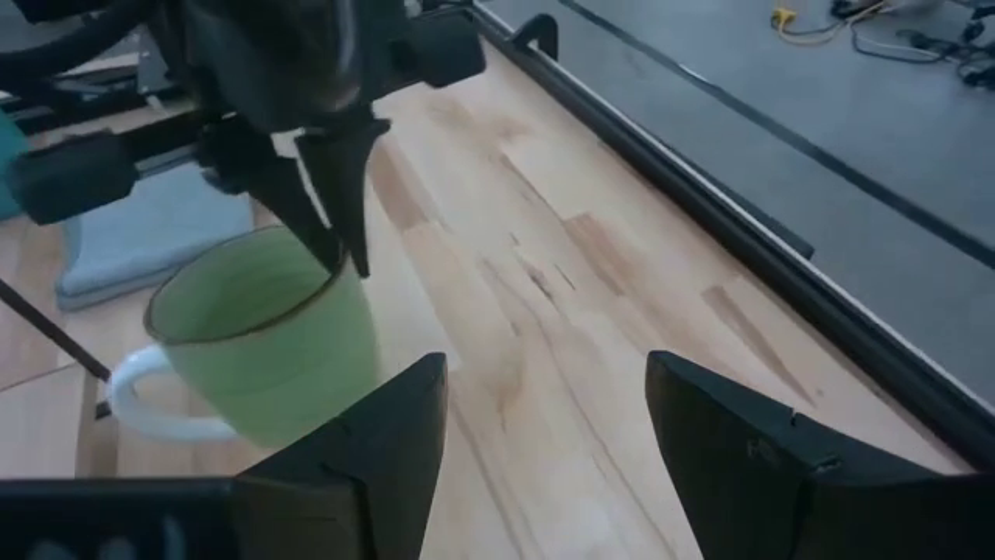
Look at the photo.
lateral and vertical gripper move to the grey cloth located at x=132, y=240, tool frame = Left by 32 cm / down by 6 cm
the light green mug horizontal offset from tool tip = Left by 13 cm
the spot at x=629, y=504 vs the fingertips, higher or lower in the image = Lower
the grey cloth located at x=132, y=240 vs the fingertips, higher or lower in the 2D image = Higher
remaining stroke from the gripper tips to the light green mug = 14 cm
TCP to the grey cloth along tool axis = 31 cm
